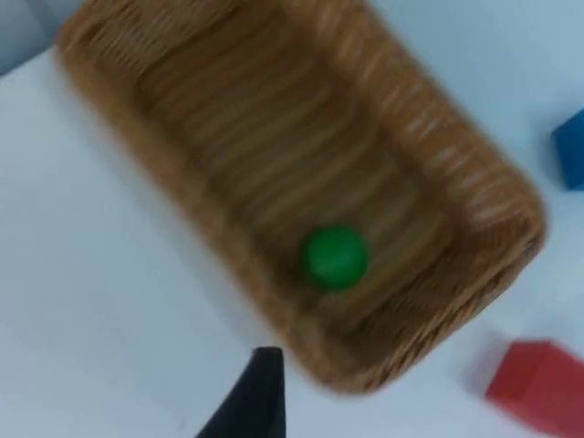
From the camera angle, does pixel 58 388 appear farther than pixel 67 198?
No

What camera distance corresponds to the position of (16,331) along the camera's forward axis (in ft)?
1.198

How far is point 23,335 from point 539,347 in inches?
12.92

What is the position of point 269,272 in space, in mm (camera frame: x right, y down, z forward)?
(-16, 26, 340)

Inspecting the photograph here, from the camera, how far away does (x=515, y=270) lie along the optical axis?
13.29 inches

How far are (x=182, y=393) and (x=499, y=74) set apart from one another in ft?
1.097

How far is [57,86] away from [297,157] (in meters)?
0.182

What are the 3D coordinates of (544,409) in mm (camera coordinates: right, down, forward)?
(147, 106, 333)

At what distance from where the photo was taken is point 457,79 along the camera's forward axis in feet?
1.433

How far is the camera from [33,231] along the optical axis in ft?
1.250

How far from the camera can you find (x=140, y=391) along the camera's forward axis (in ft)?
1.190

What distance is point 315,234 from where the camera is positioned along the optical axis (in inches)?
14.30

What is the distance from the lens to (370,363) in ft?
1.036

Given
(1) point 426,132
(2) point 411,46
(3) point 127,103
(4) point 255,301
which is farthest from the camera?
(2) point 411,46

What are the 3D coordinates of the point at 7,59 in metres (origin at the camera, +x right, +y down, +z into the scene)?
(-0.215, -0.127, 0.423)

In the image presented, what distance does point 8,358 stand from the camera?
0.361 meters

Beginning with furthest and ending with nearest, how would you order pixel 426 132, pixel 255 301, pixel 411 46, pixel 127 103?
pixel 411 46 > pixel 426 132 > pixel 127 103 > pixel 255 301

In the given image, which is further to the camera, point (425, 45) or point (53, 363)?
point (425, 45)

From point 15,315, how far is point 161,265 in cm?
9.7

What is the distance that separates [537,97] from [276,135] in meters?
0.208

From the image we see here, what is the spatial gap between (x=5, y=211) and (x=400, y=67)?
0.281 m

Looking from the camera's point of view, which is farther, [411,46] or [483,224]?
[411,46]

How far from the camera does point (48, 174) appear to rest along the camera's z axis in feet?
1.284
